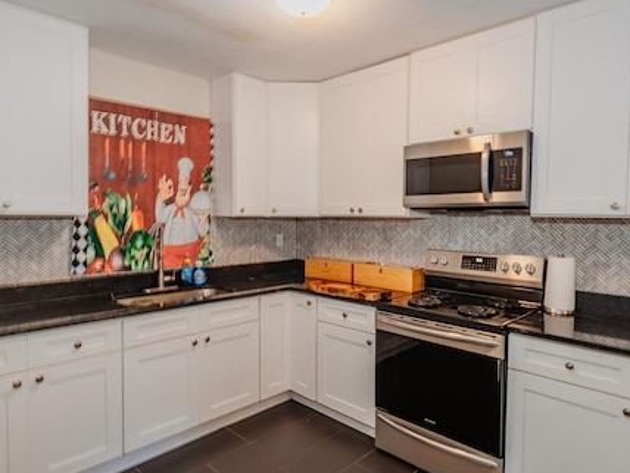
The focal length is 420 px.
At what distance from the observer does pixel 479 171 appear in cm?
223

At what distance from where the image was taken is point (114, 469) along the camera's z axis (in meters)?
2.32

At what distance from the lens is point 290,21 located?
216 centimetres

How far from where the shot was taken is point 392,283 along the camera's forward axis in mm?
2841

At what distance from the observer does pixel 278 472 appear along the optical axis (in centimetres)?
232

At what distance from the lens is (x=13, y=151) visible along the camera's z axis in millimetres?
2076

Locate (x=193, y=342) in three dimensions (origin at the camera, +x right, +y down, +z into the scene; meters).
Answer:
(-0.72, 0.63, 2.54)

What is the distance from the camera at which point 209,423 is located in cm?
272

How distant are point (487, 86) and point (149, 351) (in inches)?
93.4

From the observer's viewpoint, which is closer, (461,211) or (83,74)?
(83,74)

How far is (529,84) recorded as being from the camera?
208 centimetres

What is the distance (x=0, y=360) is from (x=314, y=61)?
235cm

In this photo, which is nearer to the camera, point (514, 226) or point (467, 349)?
point (467, 349)

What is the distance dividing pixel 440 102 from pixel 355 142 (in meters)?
0.69

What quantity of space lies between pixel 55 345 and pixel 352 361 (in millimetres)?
1635

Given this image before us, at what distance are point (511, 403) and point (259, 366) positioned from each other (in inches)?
63.6

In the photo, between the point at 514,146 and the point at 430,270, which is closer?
the point at 514,146

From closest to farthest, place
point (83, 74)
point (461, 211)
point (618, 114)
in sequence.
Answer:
1. point (618, 114)
2. point (83, 74)
3. point (461, 211)

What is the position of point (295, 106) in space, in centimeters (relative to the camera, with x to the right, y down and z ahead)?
(-15, -100, 316)

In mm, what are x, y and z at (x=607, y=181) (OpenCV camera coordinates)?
(1356, -255, 1876)

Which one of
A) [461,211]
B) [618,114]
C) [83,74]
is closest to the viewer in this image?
[618,114]

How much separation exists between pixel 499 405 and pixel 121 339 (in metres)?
1.94

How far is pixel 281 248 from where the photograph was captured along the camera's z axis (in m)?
3.70
